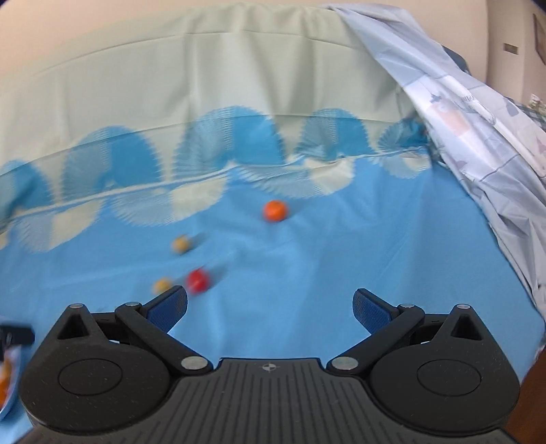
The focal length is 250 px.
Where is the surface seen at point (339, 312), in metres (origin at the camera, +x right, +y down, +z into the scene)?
(0.081, 0.097, 0.283)

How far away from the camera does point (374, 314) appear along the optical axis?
10.3 cm

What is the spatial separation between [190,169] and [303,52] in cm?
39.3

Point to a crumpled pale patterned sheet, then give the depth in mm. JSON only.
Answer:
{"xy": [477, 136], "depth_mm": 446}

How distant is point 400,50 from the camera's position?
47.2 centimetres

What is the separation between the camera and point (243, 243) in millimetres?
383

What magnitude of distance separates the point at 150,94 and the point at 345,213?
0.470m

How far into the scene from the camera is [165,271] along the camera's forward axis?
33.9cm

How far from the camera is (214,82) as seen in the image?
483 mm

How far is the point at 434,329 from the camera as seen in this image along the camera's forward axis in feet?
0.245

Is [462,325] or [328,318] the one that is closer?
[462,325]

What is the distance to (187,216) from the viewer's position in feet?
1.440

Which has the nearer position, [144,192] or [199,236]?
[199,236]

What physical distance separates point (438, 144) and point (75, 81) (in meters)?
0.970

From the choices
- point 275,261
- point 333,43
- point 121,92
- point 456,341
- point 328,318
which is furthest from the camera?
point 333,43

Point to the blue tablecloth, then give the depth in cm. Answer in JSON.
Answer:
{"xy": [341, 266], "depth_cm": 34.2}

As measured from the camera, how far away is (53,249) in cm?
36.7

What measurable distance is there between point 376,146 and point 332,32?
1.156 ft

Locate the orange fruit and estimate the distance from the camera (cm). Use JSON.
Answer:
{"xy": [274, 210], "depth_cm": 41.7}

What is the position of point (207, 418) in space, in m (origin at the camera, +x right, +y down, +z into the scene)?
(-0.012, 0.037, 0.039)
